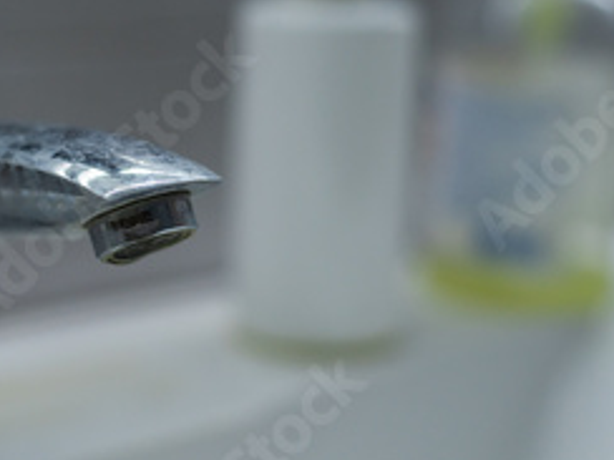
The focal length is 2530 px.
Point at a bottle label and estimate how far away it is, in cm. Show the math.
Location: (529, 162)
Edge pixels: (514, 265), (542, 66)
Apparent size = √((542 − 514)² + (265 − 66)²) = 201 px
Actual size ≈ 6.8 cm
Depth = focal length × actual size ÷ apparent size = 2530 × 6.8 ÷ 201 = 85.6 cm
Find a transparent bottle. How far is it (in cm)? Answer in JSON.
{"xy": [537, 106], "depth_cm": 84.5}
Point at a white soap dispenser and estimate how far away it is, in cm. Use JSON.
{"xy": [323, 114], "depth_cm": 79.4}
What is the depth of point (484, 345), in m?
0.827
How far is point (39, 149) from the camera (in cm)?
61.8
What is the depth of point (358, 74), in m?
0.792
